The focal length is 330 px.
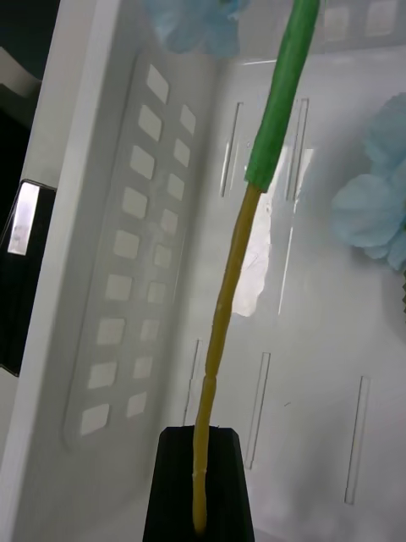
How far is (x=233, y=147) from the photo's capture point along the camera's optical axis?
0.245 meters

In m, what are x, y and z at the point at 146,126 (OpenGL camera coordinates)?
(-0.032, 0.086, -0.196)

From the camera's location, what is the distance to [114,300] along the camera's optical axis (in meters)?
0.192

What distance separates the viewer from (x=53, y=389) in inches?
6.45

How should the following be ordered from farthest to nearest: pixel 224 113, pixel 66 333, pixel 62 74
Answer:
pixel 62 74
pixel 224 113
pixel 66 333

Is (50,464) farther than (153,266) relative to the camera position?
No

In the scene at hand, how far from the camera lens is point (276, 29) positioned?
219 millimetres

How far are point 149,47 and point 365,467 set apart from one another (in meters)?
0.272

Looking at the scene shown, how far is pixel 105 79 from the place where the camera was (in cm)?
16.1

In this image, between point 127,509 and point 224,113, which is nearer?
point 127,509

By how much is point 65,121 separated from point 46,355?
0.838ft

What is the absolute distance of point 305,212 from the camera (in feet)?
0.725

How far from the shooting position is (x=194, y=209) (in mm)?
249

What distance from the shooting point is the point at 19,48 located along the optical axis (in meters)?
0.363

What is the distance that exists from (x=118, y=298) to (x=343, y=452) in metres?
0.161

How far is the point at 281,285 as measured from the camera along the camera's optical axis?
0.723 ft

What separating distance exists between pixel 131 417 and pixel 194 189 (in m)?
0.166

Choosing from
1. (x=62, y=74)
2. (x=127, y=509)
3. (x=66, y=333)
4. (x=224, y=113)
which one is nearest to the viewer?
(x=66, y=333)

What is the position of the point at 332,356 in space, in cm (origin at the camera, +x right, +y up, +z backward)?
(8.1, -5.2, -20.3)

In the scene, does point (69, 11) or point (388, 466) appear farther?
point (69, 11)

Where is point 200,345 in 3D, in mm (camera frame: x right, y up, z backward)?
(0, -52, -234)

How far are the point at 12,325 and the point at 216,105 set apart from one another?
257mm

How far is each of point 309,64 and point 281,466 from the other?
27.1cm
